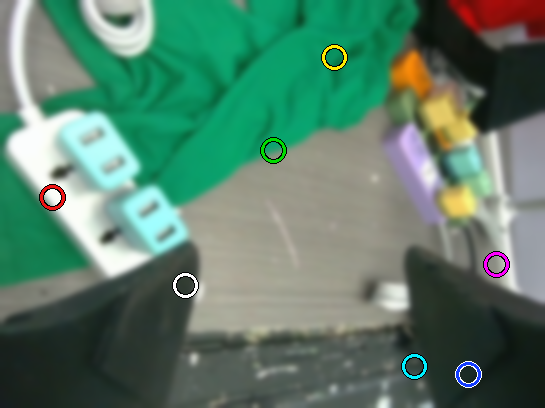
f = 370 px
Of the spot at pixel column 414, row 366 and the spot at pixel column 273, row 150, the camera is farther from the spot at pixel column 414, row 366.
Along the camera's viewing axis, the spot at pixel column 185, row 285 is 13.5 centimetres out.
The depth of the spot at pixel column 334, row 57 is 41.1 centimetres.
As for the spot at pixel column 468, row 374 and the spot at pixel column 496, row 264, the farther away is the spot at pixel column 496, row 264.
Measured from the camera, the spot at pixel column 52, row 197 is 23.5 centimetres away.
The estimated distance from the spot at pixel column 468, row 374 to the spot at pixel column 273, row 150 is 30.6 centimetres.
